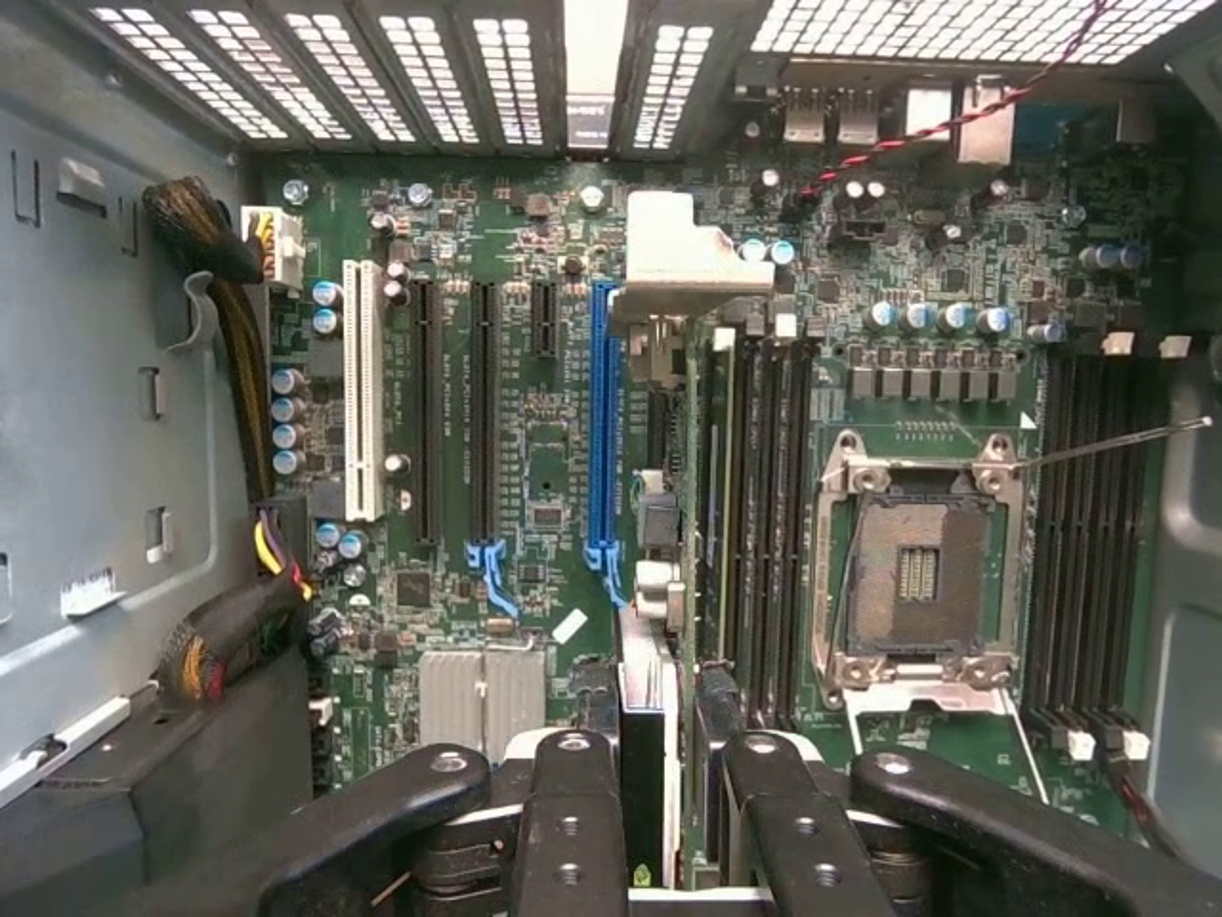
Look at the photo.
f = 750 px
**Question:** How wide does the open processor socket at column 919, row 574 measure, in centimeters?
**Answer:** ~7.8 centimeters

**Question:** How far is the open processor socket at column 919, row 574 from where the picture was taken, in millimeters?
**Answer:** ~273 millimeters

